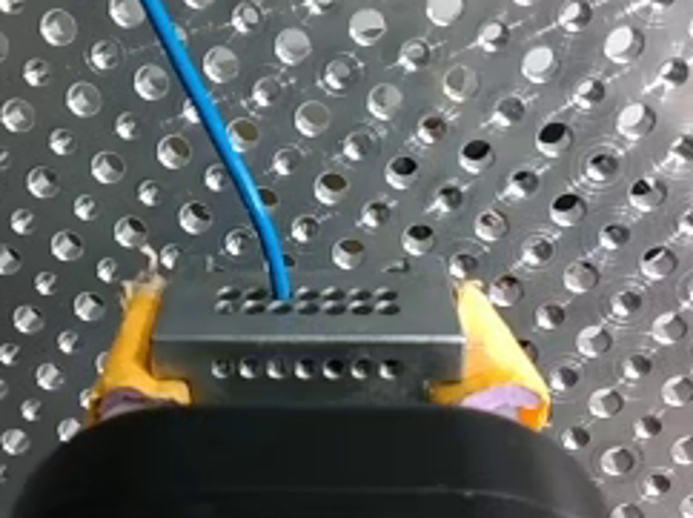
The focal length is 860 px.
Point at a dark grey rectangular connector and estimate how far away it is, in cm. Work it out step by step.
Position in the image: (350, 344)
Endpoints: (156, 334), (462, 334)
Apparent size = 462 - 156 = 306 px
True size: about 4.0 cm
Depth = focal length * true size / apparent size = 860 * 4.0 / 306 = 11.2 cm
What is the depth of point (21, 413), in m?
0.27
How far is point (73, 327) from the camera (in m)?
0.26
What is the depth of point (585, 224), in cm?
23.2
